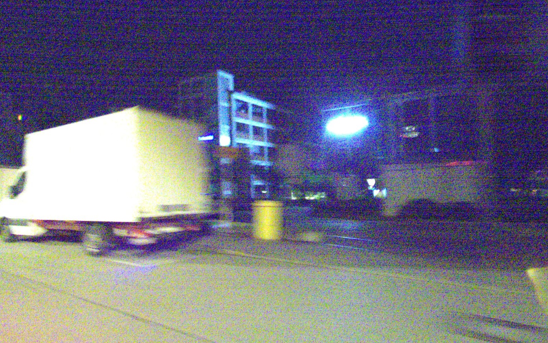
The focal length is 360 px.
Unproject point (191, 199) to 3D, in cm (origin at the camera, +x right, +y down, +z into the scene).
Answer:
(-193, 64, 832)

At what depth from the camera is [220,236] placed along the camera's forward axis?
1034 centimetres

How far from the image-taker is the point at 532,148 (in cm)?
1795

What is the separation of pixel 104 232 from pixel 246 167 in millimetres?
26299

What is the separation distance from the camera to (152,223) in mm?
7464

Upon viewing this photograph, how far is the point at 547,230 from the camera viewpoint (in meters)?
13.6

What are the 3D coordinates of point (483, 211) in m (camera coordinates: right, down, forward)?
(10.10, 1.90, 18.22)

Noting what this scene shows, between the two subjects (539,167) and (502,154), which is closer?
(539,167)

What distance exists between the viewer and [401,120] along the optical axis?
5827cm

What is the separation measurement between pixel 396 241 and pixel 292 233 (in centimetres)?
357

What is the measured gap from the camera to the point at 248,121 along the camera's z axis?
202 feet

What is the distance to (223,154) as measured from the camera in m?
10.3

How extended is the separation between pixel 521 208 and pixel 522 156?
4743 mm

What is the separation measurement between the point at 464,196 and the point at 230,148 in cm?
1352

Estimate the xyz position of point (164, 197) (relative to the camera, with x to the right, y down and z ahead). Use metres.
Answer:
(-2.36, 0.54, 7.58)

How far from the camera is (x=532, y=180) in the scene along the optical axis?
2010 cm

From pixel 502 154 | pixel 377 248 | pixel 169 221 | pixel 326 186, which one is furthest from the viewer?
pixel 326 186

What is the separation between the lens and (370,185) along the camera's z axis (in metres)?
32.0

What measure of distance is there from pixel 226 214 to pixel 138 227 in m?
3.26

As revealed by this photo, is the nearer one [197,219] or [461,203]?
[197,219]

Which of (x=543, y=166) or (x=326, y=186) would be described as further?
(x=326, y=186)

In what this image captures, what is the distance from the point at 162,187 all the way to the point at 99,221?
1.52 metres

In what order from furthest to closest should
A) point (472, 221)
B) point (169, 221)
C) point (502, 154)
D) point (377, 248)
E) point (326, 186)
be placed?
point (326, 186), point (502, 154), point (472, 221), point (377, 248), point (169, 221)
